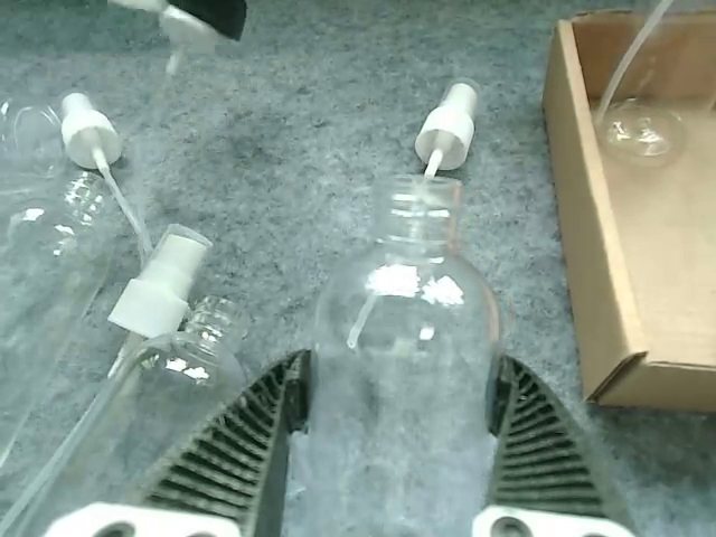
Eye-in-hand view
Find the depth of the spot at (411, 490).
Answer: 4.4 in
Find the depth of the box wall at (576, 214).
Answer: 7.2 in
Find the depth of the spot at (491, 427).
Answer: 4.6 in
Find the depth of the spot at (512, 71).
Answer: 10.2 in
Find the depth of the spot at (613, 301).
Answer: 5.7 in
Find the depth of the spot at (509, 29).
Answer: 11.0 in
